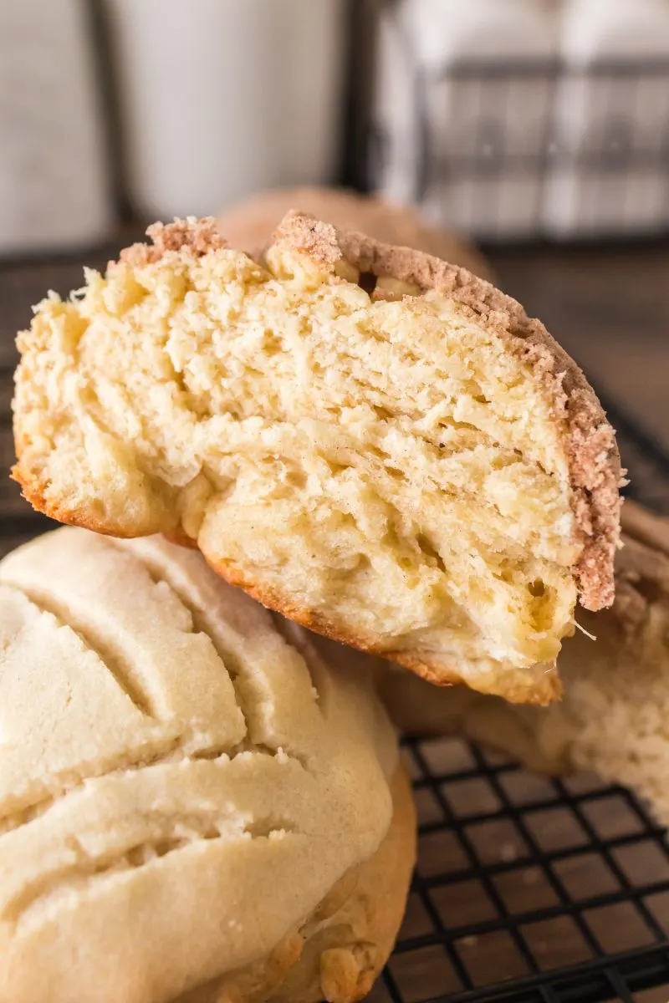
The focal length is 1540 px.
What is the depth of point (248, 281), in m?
0.243
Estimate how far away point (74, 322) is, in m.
0.251
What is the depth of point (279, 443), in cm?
24.1
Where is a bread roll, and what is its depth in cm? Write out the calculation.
Pixel: (335, 445)
Edge pixels: (34, 320), (611, 556)
Size in the image = √((611 − 34)² + (556 − 320)²) = 623 px
Actual size ≈ 9.8 cm
Depth = focal length × actual size / size in the image = 1540 × 9.8 / 623 = 24.2 cm
